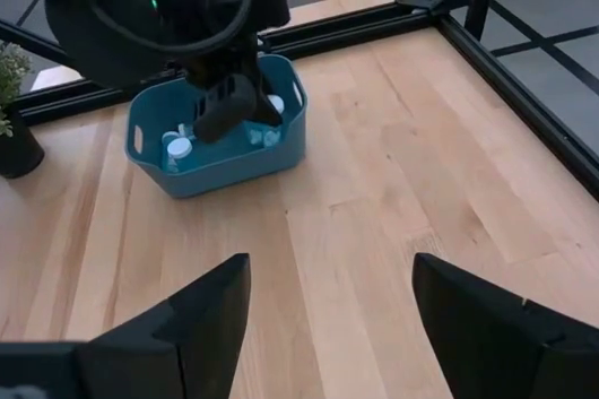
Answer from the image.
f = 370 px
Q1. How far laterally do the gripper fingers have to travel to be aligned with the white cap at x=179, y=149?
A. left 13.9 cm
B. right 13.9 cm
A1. A

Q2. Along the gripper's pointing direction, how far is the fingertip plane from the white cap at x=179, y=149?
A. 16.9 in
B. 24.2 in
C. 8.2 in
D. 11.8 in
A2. D

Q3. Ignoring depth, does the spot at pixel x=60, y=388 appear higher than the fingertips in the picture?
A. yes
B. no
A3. B

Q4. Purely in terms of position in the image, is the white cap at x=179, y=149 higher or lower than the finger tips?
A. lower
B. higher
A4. B

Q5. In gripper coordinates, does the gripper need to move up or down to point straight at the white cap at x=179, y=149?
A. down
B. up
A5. A

